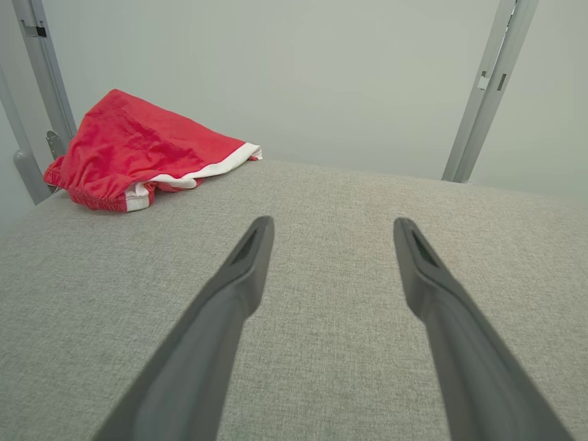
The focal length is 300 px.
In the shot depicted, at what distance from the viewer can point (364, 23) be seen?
1.890ft

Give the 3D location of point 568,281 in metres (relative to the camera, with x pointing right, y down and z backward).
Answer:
(0.258, 0.058, -0.253)

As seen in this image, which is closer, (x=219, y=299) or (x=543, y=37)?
(x=219, y=299)

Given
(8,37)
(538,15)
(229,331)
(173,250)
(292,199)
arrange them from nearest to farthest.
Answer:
(229,331) < (173,250) < (292,199) < (538,15) < (8,37)

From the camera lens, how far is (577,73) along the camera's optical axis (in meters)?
0.554

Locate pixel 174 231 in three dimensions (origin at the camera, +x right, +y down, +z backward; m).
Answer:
(-0.115, 0.010, -0.300)

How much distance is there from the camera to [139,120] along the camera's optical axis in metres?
0.369

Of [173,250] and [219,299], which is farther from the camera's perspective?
[173,250]

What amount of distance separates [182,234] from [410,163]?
60.5cm

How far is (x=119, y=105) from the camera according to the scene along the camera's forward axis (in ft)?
1.205

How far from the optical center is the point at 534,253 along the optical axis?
0.285 meters

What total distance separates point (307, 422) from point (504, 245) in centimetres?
26.1

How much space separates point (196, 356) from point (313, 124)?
0.701 metres

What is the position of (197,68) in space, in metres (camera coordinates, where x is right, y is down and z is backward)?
(-0.220, -0.349, -0.684)

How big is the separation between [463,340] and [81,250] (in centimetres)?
31.3

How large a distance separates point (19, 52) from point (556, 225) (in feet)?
3.524

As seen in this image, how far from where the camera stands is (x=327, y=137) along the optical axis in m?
0.723

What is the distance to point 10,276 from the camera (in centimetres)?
25.3

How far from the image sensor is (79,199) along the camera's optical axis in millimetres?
321

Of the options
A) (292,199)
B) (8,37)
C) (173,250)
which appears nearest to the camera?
(173,250)

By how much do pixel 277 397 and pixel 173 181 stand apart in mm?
251

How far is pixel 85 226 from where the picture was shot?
12.15 inches

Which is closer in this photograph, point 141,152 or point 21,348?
point 21,348
